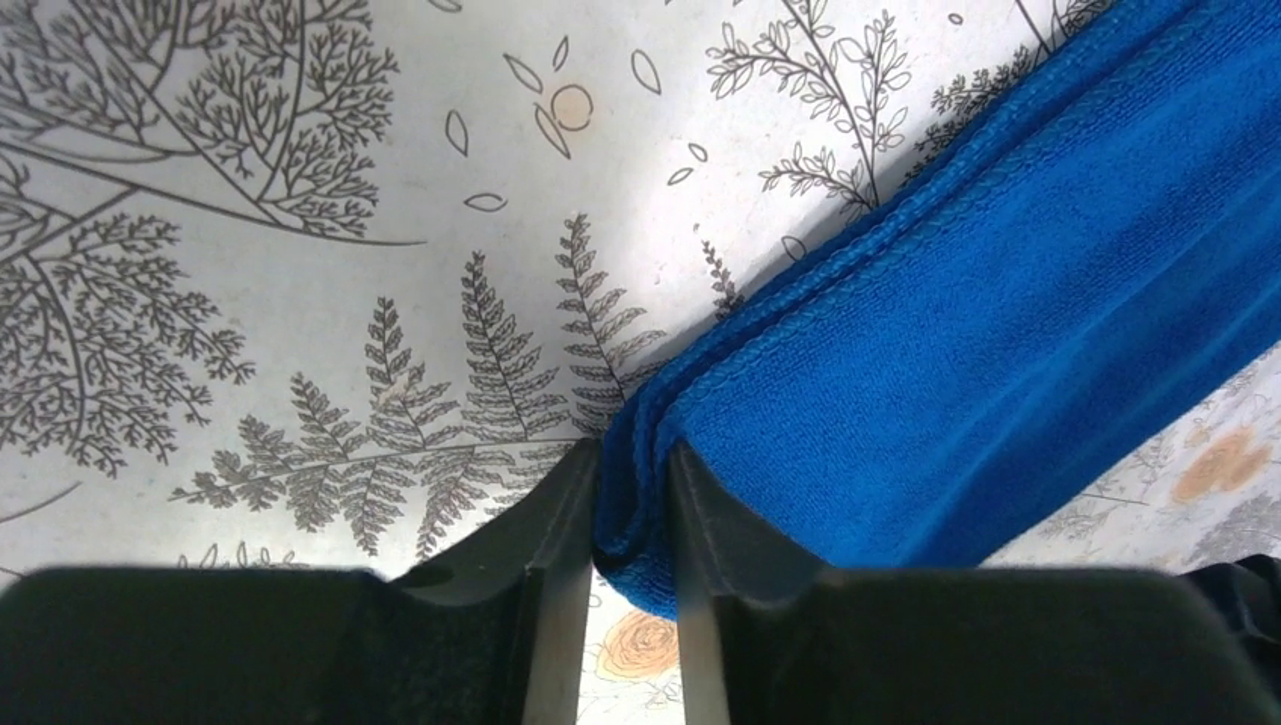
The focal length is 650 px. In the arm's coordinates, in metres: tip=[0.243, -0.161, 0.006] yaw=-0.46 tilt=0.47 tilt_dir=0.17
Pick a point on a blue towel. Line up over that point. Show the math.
Blue towel: at (982, 302)
Going straight down, the gripper lands at: (632, 454)
Offset right in the picture ≈ 0.094 m
Offset up in the picture ≈ 0.022 m
Picture right, in the arm's axes = (cos(yaw), sin(yaw)) = (cos(-0.46), sin(-0.46)) = (0.896, -0.444)
Picture up, in the arm's axes = (-sin(yaw), cos(yaw)) = (0.444, 0.896)
Move = offset right × picture right + offset up × picture up = 0.094 × (0.896, -0.444) + 0.022 × (0.444, 0.896) = (0.094, -0.022) m
New position = tip + move = (0.243, -0.161) + (0.094, -0.022) = (0.337, -0.183) m
Distance to move = √(0.094² + (-0.022)²) = 0.097 m
Lined up already (within 0.02 m)? 0.097 ≥ 0.02, so no
